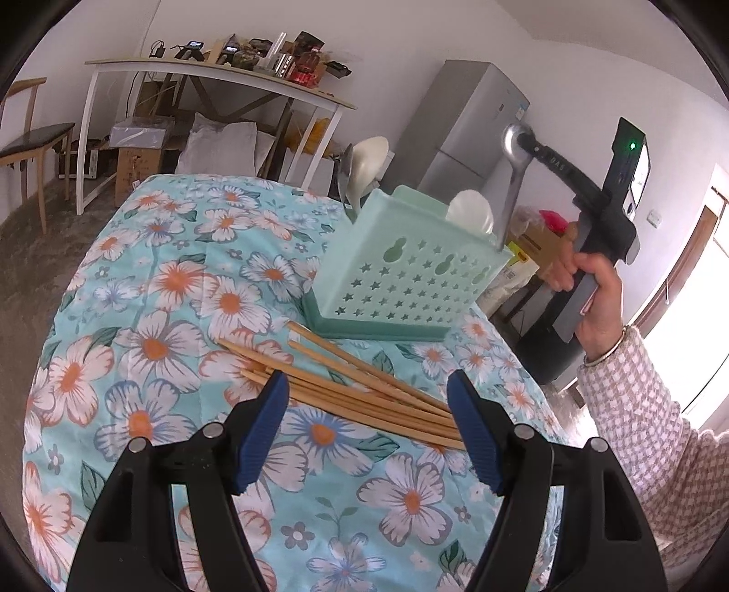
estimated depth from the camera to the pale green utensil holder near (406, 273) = 23.6 centimetres.
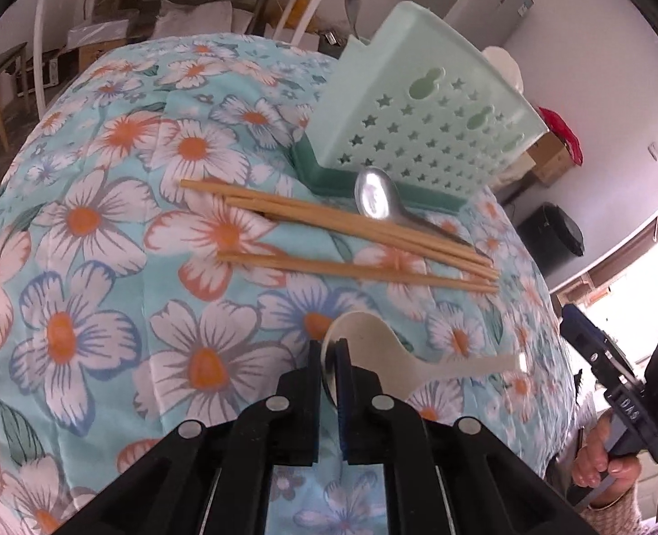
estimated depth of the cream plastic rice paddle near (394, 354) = 13.7 centimetres.
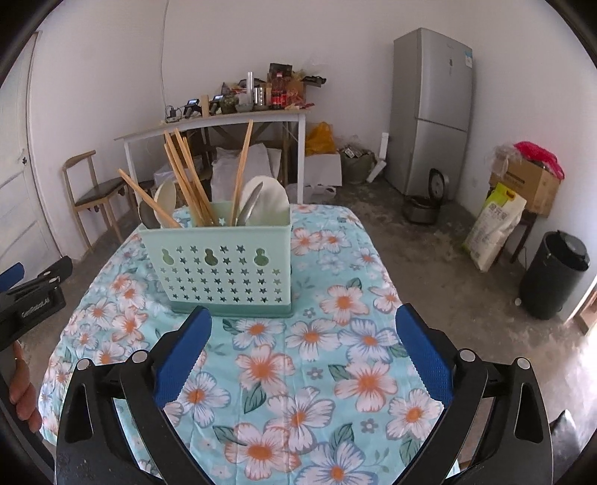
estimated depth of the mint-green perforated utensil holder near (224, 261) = 22.6 centimetres.
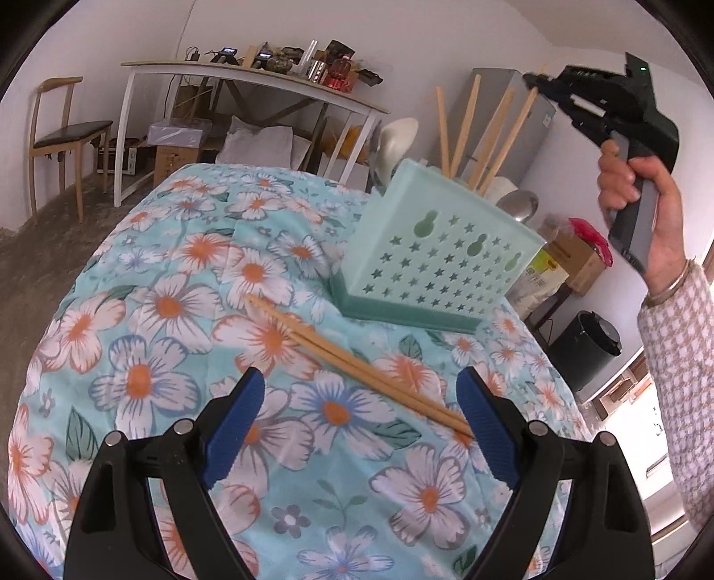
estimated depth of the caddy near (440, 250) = 21.4 centimetres.
